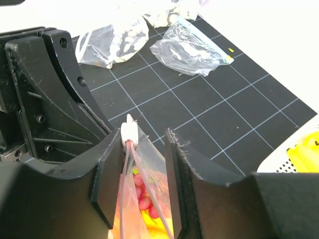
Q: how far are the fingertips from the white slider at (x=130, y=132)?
0.012 m
